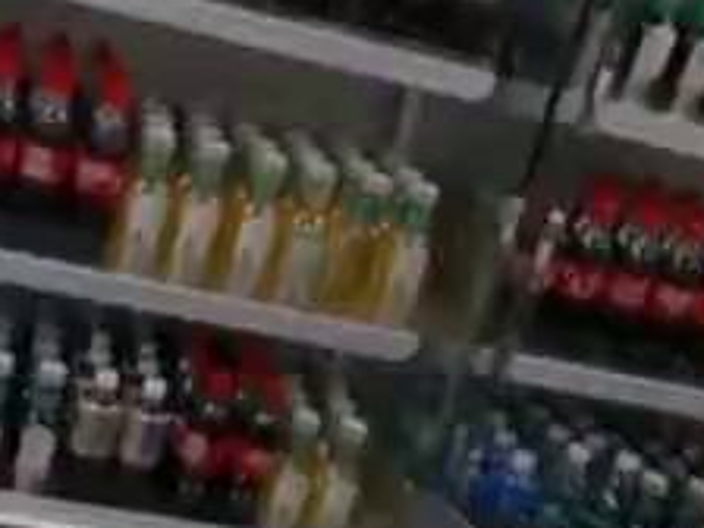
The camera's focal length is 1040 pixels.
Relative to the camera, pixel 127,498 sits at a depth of one hundred thirty-nine centimetres.
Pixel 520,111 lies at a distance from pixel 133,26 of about fifty-nine centimetres.
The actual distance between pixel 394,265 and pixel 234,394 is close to twenty-eight centimetres.
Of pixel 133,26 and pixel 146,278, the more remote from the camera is pixel 133,26.
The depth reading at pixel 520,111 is one hundred thirty-five centimetres.
